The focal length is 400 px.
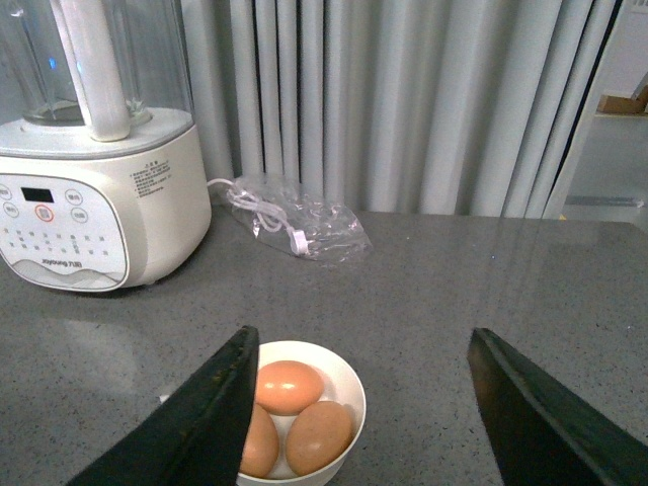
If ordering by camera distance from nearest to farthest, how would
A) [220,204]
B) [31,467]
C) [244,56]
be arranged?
[31,467]
[244,56]
[220,204]

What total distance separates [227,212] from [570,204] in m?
0.576

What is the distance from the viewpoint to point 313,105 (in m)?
0.565

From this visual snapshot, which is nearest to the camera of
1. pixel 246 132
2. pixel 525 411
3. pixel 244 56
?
pixel 525 411

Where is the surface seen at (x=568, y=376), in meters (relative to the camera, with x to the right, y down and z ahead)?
(0.226, 0.119, 0.371)

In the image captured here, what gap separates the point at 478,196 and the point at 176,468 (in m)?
0.681

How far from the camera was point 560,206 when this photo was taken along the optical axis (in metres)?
0.662

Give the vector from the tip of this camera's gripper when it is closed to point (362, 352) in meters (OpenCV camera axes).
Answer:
(0.029, 0.079, 0.292)

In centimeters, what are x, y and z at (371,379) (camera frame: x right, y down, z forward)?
(4.2, 11.8, 36.4)

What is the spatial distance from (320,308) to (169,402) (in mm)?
380

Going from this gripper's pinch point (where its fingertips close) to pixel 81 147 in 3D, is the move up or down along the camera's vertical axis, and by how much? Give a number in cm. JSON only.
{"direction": "up", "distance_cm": 11.8}

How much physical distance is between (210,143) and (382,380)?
0.432 meters

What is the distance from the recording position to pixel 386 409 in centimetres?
33.7

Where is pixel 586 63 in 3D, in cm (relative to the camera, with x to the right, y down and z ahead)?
(34.5, -24.4, 52.6)

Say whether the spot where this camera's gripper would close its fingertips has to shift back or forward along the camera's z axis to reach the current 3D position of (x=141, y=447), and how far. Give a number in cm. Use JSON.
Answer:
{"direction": "back", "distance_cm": 3.8}

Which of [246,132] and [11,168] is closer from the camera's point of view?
[11,168]

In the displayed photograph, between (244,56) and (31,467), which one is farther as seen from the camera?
(244,56)

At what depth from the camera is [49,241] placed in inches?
15.89

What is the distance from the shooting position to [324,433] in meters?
0.270

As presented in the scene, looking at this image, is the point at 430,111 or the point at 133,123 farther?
the point at 430,111

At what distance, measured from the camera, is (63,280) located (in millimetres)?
426

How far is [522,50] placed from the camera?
20.86 inches

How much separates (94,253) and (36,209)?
6.6 centimetres

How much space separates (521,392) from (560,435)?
0.012m

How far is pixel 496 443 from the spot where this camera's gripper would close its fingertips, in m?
0.038

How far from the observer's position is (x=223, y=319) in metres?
0.428

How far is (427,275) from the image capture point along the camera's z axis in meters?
0.510
